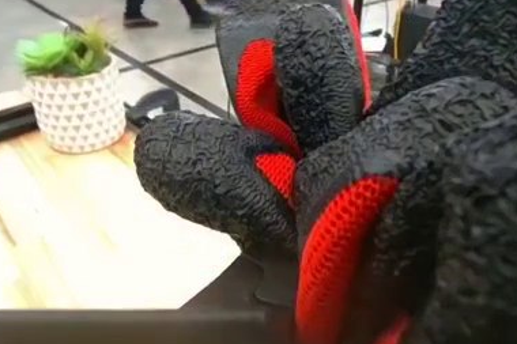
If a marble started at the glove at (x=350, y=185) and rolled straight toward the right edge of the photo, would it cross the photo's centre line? No.
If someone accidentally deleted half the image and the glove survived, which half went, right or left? Left.
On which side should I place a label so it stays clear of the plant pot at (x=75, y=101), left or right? Right.
